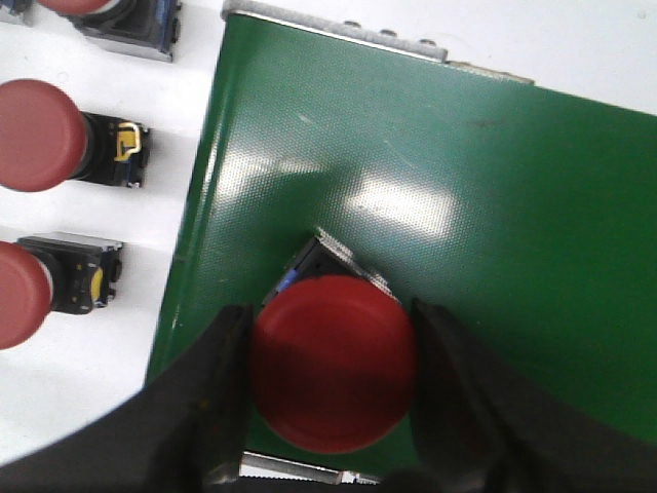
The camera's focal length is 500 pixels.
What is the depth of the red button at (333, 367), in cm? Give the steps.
Actual size ≈ 3.8 cm
Endpoints: (333, 276), (333, 452)
Size in pixels = 452 - 276 = 176 px
Distance from the camera = focal length * actual size / size in pixels = 500 * 3.8 / 176 = 10.8 cm
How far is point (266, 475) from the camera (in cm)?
19.3
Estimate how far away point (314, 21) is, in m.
0.173
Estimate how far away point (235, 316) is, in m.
0.114
